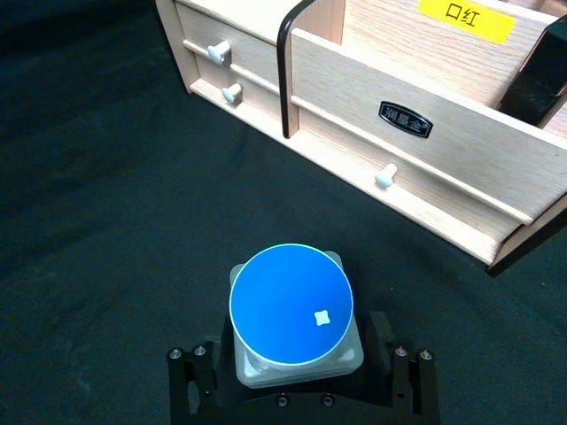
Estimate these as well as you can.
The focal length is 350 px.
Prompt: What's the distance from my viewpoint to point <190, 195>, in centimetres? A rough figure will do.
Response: It's roughly 25 centimetres from the lens.

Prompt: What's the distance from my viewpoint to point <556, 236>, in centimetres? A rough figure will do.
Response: It's roughly 21 centimetres from the lens.

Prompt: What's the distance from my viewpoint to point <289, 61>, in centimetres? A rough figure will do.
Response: It's roughly 21 centimetres from the lens.

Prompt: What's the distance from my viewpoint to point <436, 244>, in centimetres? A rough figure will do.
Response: It's roughly 22 centimetres from the lens.

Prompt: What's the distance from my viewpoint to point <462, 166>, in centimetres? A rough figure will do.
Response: It's roughly 18 centimetres from the lens.

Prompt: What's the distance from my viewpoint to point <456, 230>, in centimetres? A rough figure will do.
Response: It's roughly 22 centimetres from the lens.

